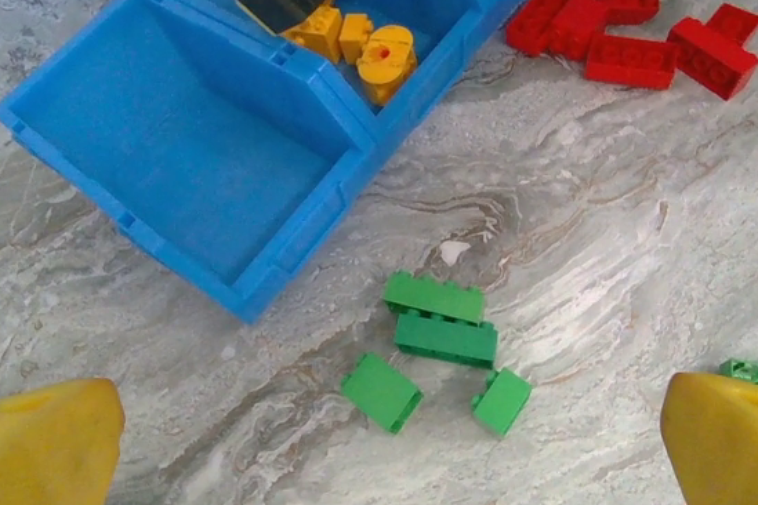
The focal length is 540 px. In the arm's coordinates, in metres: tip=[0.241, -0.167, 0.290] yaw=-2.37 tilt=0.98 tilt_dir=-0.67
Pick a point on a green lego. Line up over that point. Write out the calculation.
Green lego: at (379, 389)
Spot straight below the gripper: (477, 483)
Offset right in the picture ≈ -0.054 m
Offset up in the picture ≈ 0.051 m
Picture right, in the arm's axes = (cos(yaw), sin(yaw)) = (cos(-2.37), sin(-2.37)) = (-0.717, -0.697)
Picture up, in the arm's axes = (-sin(yaw), cos(yaw)) = (0.697, -0.717)
Move = offset right × picture right + offset up × picture up = -0.054 × (-0.717, -0.697) + 0.051 × (0.697, -0.717) = (0.074, 0.001) m
Target = tip + move = (0.241, -0.167) + (0.074, 0.001) = (0.315, -0.166) m
Length of the move = √(0.074² + 0.001²) = 0.074 m
Lined up before moving (within 0.02 m)? 0.074 ≥ 0.02, so no
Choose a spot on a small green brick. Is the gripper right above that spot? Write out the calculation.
Small green brick: at (406, 293)
Spot straight below the gripper: (477, 483)
Offset right in the picture ≈ -0.035 m
Offset up in the picture ≈ 0.111 m
Picture right, in the arm's axes = (cos(yaw), sin(yaw)) = (cos(-2.37), sin(-2.37)) = (-0.717, -0.697)
Picture up, in the arm's axes = (-sin(yaw), cos(yaw)) = (0.697, -0.717)
Move = offset right × picture right + offset up × picture up = -0.035 × (-0.717, -0.697) + 0.111 × (0.697, -0.717) = (0.102, -0.055) m
Target = tip + move = (0.241, -0.167) + (0.102, -0.055) = (0.343, -0.222) m
Length of the move = √(0.102² + (-0.055)²) = 0.116 m
Lined up (within 0.02 m)? 0.116 ≥ 0.02, so no
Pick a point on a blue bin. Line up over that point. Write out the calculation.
Blue bin: at (225, 144)
Spot straight below the gripper: (477, 483)
Offset right in the picture ≈ -0.198 m
Offset up in the picture ≈ 0.270 m
Picture right, in the arm's axes = (cos(yaw), sin(yaw)) = (cos(-2.37), sin(-2.37)) = (-0.717, -0.697)
Picture up, in the arm's axes = (-sin(yaw), cos(yaw)) = (0.697, -0.717)
Move = offset right × picture right + offset up × picture up = -0.198 × (-0.717, -0.697) + 0.270 × (0.697, -0.717) = (0.330, -0.056) m
Target = tip + move = (0.241, -0.167) + (0.330, -0.056) = (0.571, -0.223) m
Length of the move = √(0.330² + (-0.056)²) = 0.335 m
Lined up before moving (within 0.02 m)? 0.335 ≥ 0.02, so no
